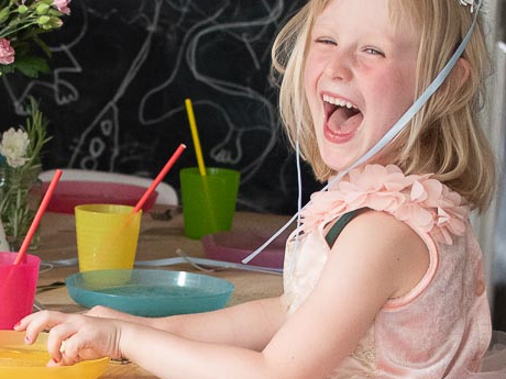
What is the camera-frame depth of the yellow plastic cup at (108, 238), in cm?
207.6
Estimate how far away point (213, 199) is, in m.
2.471
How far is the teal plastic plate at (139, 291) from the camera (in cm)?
195.0
